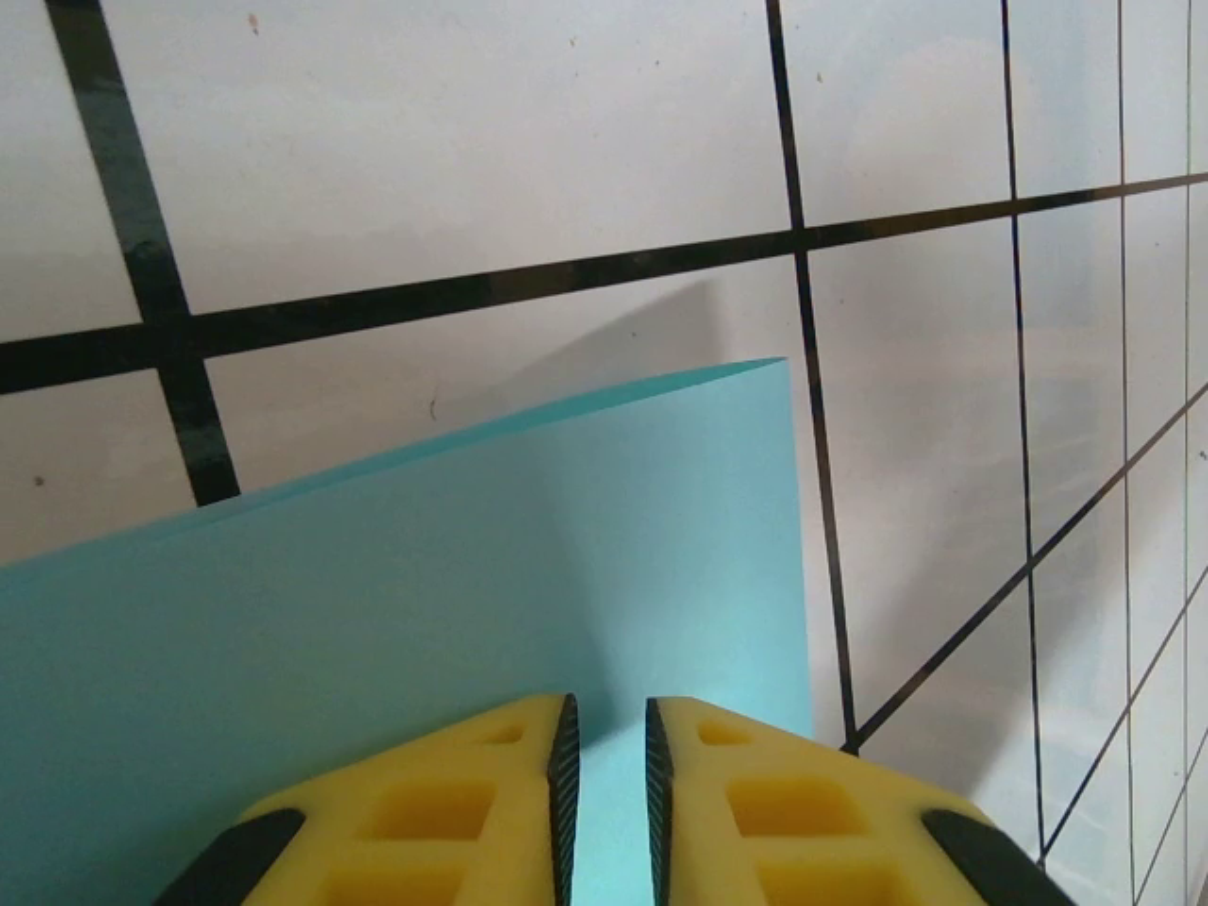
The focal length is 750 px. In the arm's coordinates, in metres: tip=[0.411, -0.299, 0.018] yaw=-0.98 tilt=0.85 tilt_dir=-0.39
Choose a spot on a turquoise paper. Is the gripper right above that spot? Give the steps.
Turquoise paper: at (597, 546)
Going straight down, the gripper lands at: (588, 719)
Gap right in the picture ≈ 0.001 m
Gap up in the picture ≈ 0.022 m
Picture right, in the arm's axes = (cos(yaw), sin(yaw)) = (cos(-0.98), sin(-0.98)) = (0.557, -0.830)
Picture up, in the arm's axes = (-sin(yaw), cos(yaw)) = (0.830, 0.557)
Move = gap right · picture right + gap up · picture up = 0.001 · (0.557, -0.830) + 0.022 · (0.830, 0.557) = (0.019, 0.011) m
Target = tip + move = (0.411, -0.299) + (0.019, 0.011) = (0.430, -0.288) m
Distance to move = √(0.019² + 0.011²) = 0.022 m
Lined up (within 0.02 m)? 0.022 ≥ 0.02, so no
